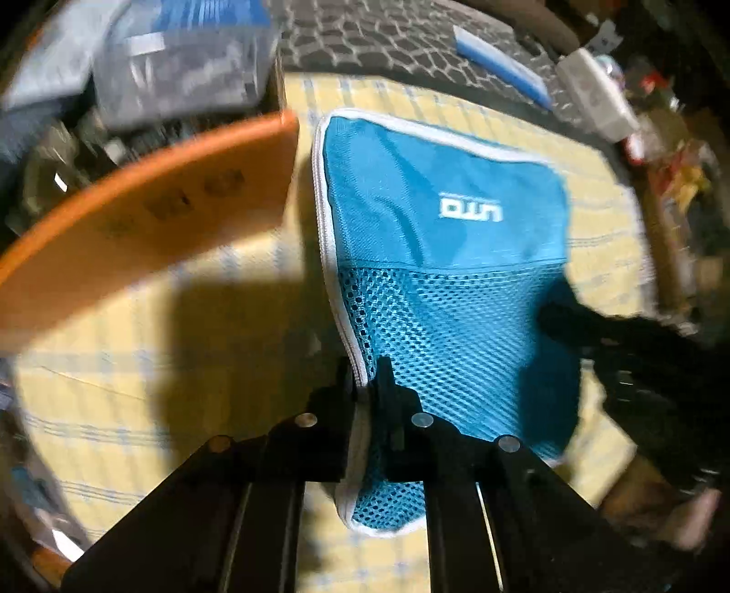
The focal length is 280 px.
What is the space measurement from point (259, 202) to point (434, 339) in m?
0.11

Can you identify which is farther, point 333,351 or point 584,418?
point 584,418

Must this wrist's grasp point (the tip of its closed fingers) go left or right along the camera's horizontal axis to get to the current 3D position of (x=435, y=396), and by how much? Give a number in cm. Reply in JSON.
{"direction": "right", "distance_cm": 3.6}

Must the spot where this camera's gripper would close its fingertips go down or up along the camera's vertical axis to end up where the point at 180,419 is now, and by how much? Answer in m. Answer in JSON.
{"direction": "down", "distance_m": 0.037}

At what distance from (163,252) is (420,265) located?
131 mm

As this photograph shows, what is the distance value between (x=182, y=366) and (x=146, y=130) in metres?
0.12

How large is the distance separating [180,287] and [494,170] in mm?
215

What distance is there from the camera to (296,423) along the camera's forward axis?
7.3 centimetres

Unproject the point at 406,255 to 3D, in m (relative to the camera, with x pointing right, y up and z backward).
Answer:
(0.021, 0.019, -0.136)

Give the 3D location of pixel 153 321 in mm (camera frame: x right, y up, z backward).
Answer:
(-119, -16, -128)

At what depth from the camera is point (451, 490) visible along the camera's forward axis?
0.159 feet

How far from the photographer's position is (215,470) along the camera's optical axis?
0.05 metres

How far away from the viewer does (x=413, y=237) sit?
13.9 centimetres

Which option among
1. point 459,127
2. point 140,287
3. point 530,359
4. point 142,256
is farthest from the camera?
point 459,127

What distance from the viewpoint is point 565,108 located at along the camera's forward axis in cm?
29.9

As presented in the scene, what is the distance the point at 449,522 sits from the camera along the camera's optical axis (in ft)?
0.13

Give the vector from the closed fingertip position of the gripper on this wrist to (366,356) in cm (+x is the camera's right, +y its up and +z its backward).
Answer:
(0.2, 0.9, 1.7)

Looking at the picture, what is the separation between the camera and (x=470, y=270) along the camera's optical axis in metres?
0.15

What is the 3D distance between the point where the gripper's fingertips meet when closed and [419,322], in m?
0.04

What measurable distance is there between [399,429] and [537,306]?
137mm

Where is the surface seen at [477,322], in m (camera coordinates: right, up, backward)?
(0.064, -0.016, -0.148)

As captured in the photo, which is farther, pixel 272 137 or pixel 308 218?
pixel 308 218

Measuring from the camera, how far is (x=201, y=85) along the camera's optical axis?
0.207ft

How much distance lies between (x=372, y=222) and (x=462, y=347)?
80 mm

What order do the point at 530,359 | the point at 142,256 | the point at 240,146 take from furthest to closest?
the point at 530,359 → the point at 142,256 → the point at 240,146

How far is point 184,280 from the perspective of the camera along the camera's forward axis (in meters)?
0.14

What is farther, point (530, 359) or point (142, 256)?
point (530, 359)
